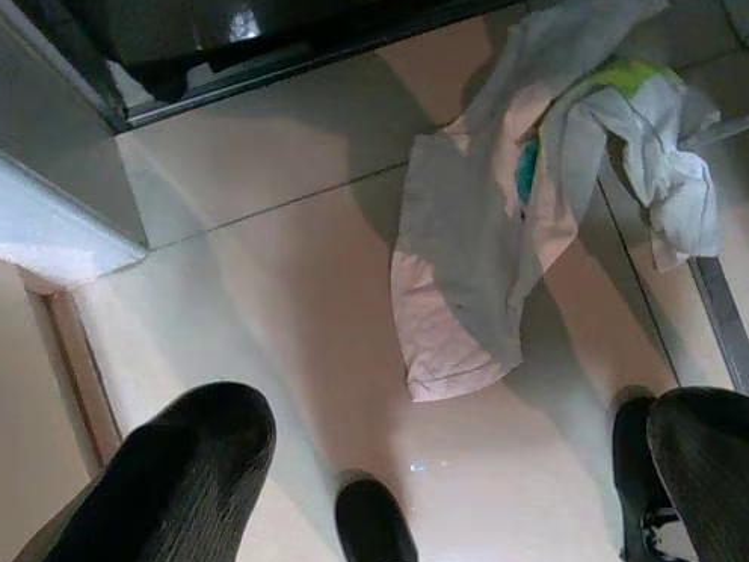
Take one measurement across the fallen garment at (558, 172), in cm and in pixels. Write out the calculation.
Real span ≈ 34.9 cm
Edges: (392, 269), (696, 92)
Apparent span = √((696 - 392)² + (269 - 92)²) = 352 px
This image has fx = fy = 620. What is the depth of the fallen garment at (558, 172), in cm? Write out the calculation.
Depth = focal length × real span / apparent span = 620 × 34.9 / 352 = 61.5 cm
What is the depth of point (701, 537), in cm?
8.9
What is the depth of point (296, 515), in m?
0.631
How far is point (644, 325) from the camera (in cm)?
65.1
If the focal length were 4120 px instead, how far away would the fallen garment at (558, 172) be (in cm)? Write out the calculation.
Depth = focal length × real span / apparent span = 4120 × 34.9 / 352 = 408.5 cm
